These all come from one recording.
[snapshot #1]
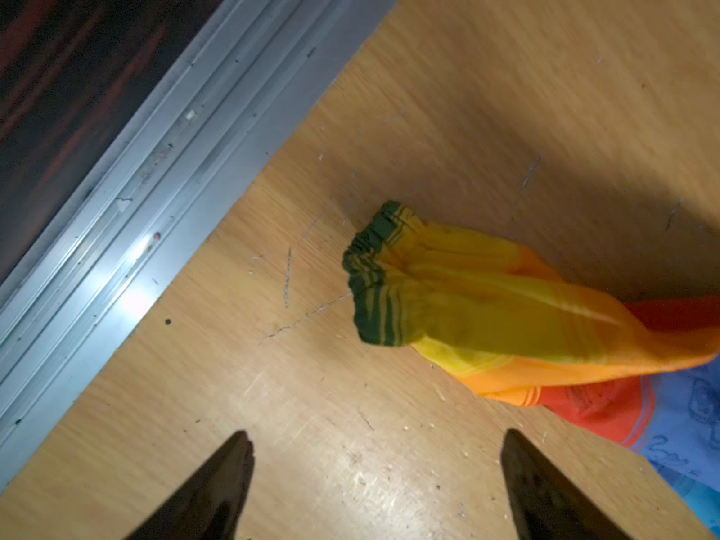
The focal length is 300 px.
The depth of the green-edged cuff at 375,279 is 5 inches.
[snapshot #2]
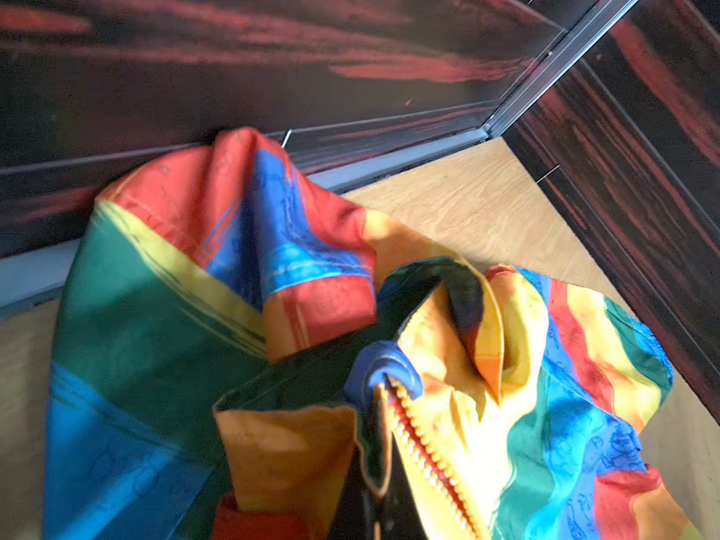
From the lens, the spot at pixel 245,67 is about 5 inches away.
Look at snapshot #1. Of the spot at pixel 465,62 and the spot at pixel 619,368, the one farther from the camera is the spot at pixel 465,62.
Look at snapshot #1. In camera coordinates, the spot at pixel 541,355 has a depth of 5 inches.
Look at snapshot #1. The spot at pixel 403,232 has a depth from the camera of 6 inches.
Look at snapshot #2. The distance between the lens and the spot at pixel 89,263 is 5 inches.
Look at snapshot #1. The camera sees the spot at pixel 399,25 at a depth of 6 inches.
